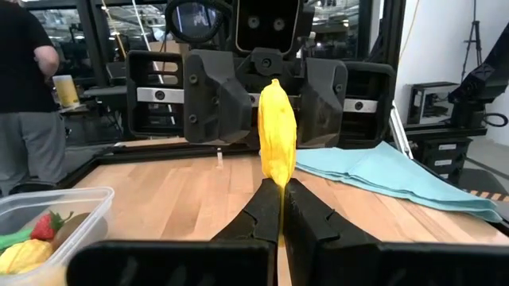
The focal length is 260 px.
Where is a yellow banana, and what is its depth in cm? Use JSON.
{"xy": [276, 116], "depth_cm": 11.1}
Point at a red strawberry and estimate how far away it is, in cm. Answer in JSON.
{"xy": [50, 222], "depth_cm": 33.8}
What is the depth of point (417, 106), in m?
3.052
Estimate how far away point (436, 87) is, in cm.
294.0
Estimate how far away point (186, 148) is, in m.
0.675
